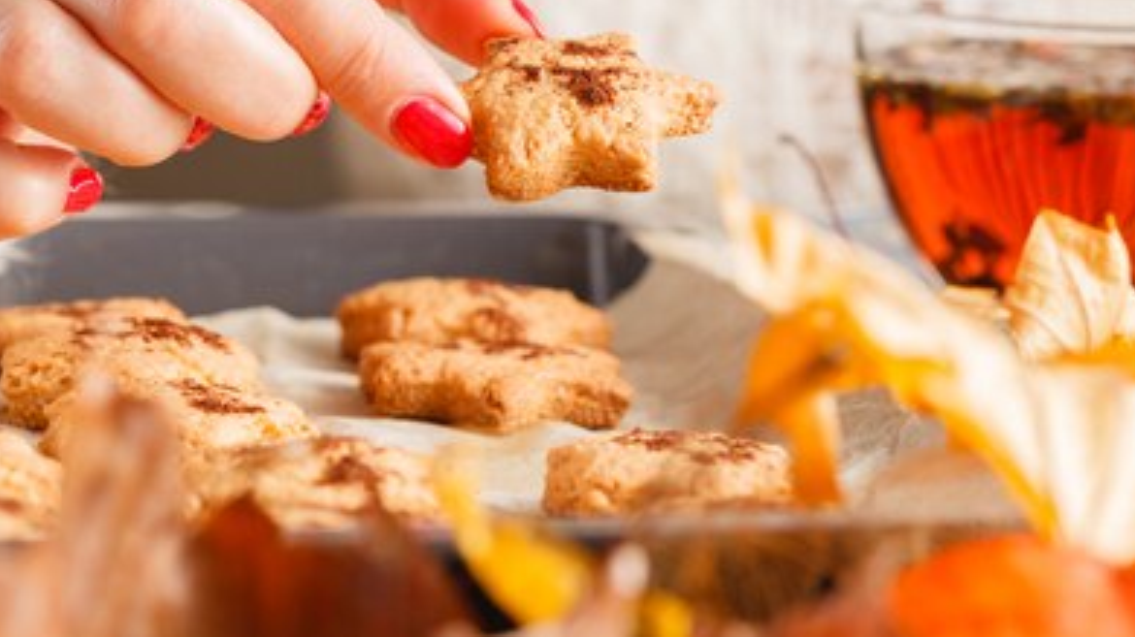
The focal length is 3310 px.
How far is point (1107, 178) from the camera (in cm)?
78.2
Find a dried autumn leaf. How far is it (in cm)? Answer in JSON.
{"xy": [1017, 408], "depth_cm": 46.9}
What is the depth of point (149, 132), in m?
0.677
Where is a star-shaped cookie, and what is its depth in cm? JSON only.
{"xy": [577, 114], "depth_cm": 66.7}
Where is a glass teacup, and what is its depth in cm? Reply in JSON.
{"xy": [1078, 111], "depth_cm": 77.8}
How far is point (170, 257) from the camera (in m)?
0.839
